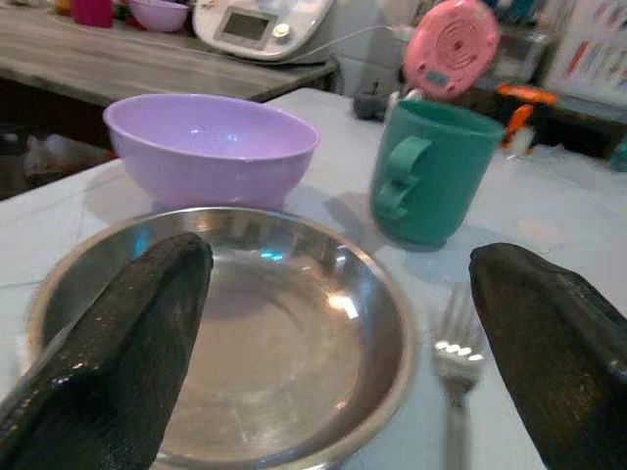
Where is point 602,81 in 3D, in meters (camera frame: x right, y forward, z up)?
(0.437, 0.600, 0.223)

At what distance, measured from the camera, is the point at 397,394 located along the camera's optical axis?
0.144 meters

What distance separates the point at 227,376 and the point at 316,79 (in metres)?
0.791

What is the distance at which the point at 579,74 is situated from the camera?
60.5 cm

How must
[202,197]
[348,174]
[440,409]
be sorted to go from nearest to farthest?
[440,409], [202,197], [348,174]

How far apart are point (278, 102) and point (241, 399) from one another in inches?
20.54

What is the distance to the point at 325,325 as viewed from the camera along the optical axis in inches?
7.99

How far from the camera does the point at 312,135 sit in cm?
29.3

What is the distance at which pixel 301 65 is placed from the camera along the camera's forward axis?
2.843ft

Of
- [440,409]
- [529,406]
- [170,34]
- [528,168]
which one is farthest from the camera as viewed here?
[170,34]

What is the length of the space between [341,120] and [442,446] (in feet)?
1.576

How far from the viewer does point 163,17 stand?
923 mm

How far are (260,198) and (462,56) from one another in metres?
0.506

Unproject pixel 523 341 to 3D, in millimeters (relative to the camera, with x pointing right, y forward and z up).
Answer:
(41, 77, -22)

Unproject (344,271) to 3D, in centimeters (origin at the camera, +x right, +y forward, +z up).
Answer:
(1.7, 21.9, -2.3)

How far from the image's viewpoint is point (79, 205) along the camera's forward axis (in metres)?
0.272

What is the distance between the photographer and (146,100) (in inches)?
11.45

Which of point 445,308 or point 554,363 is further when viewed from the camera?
point 445,308

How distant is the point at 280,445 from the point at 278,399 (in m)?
0.022

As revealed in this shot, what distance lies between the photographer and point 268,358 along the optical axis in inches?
7.25

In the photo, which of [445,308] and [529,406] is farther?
[445,308]

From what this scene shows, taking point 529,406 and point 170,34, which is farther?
point 170,34
